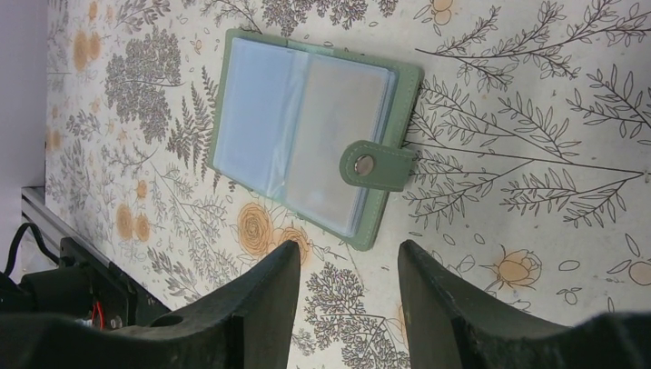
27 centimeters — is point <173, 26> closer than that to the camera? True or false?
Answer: false
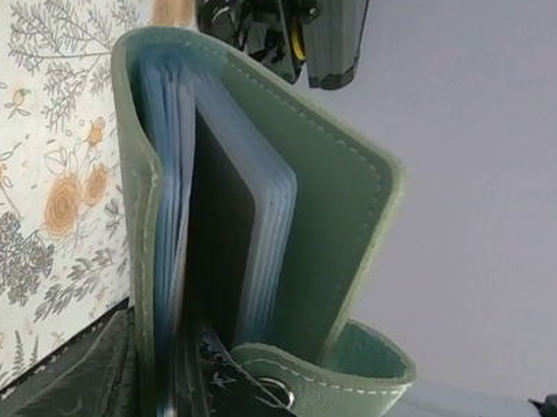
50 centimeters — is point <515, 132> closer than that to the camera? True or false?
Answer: false
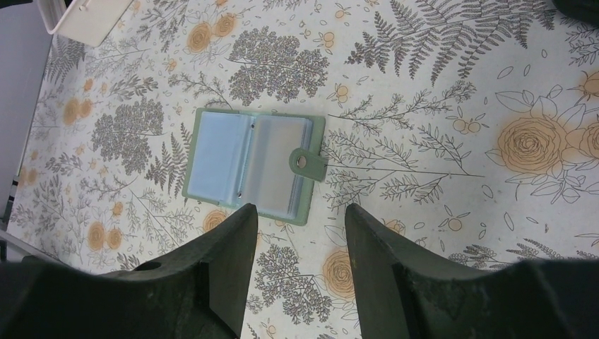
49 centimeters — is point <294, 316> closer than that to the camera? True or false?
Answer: true
